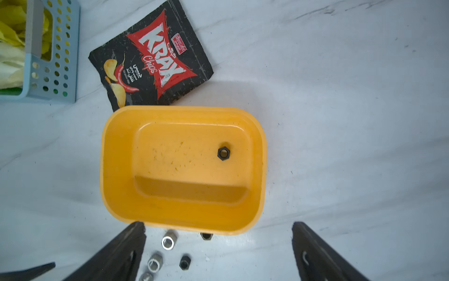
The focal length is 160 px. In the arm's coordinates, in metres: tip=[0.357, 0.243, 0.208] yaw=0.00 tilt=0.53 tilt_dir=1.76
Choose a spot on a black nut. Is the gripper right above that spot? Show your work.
Black nut: at (223, 151)
Where the gripper would land: (231, 177)
Gap right in the image ≈ -0.013 m
Gap up in the image ≈ 0.043 m
Image right, in the arm's axes = (cos(yaw), sin(yaw)) = (cos(0.00), sin(0.00)) = (1.000, 0.000)
Image up, in the arm's axes = (-sin(yaw), cos(yaw)) = (0.000, 1.000)
Move = gap right × image right + gap up × image up = -0.013 × (1.000, 0.000) + 0.043 × (0.000, 1.000) = (-0.013, 0.043) m
Goal = tip + move = (0.357, 0.243) + (-0.013, 0.043) = (0.344, 0.286) m
Length of the move = √((-0.013)² + 0.043²) = 0.045 m
Lined up (within 0.02 m)? 0.045 ≥ 0.02, so no
